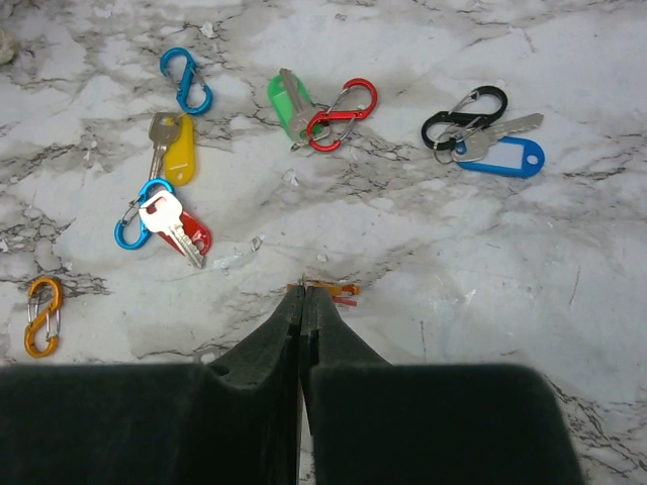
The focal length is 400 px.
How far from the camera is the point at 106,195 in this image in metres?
0.263

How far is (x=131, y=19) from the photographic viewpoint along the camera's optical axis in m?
0.278

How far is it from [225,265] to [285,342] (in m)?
0.160

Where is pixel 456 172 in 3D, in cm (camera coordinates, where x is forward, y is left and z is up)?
(22.5, -7.4, 4.1)

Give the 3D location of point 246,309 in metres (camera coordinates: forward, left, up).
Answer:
(0.236, 0.047, -0.039)

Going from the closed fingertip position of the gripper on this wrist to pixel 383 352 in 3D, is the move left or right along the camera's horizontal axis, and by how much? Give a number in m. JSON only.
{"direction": "right", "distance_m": 0.039}

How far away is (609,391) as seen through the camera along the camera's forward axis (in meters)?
0.198

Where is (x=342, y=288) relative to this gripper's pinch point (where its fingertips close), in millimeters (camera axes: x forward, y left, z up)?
(77, -16, -7)

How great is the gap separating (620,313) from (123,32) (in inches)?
13.98

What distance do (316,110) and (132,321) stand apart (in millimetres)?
174

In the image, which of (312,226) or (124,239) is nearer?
(312,226)

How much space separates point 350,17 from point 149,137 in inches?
5.95

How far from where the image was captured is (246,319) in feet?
0.773

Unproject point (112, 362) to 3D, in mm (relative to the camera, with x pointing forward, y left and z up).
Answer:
(247, 133, -74)

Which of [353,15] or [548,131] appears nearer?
[548,131]

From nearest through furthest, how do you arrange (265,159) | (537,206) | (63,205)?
(537,206)
(265,159)
(63,205)

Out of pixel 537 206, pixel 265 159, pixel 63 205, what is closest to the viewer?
pixel 537 206

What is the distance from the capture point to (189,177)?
251 millimetres

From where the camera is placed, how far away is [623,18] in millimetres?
219

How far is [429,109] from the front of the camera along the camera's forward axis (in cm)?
23.2

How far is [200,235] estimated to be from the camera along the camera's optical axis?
0.244 metres

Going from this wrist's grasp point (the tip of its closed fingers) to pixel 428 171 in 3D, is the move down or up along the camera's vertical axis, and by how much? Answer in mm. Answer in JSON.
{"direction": "up", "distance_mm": 60}

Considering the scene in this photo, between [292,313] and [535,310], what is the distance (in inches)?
6.09

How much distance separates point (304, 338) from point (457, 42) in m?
0.217

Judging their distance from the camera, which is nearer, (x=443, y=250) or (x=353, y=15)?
(x=443, y=250)

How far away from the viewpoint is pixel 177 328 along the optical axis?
0.242 m

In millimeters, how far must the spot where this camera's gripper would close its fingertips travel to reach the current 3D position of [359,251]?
85
